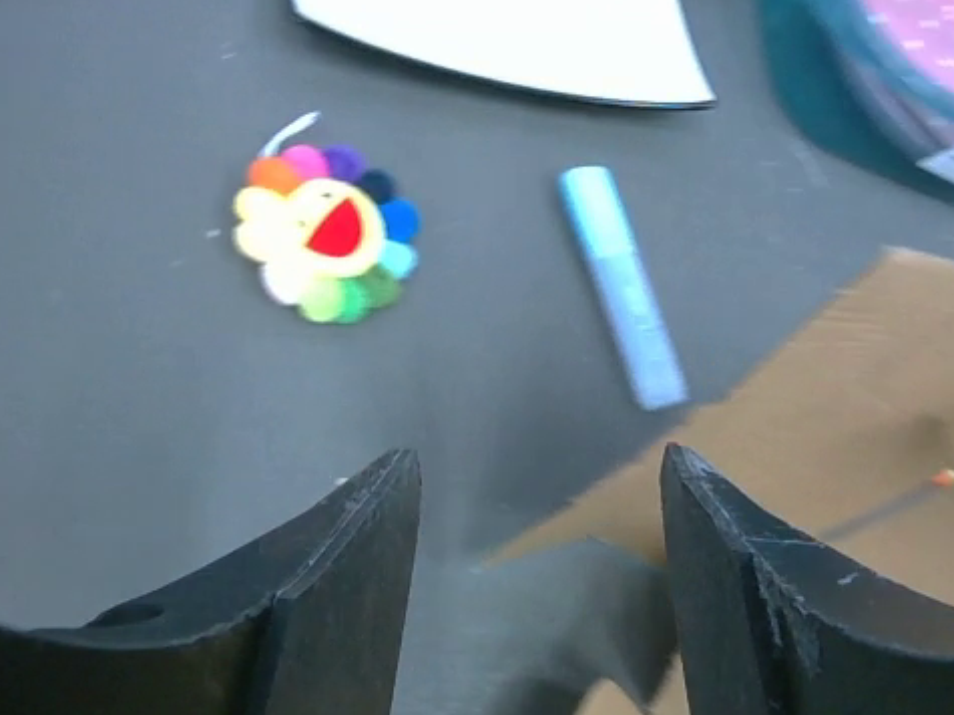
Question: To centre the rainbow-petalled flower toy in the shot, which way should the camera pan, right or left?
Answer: Left.

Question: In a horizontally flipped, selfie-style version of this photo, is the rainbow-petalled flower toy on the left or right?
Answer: Right.

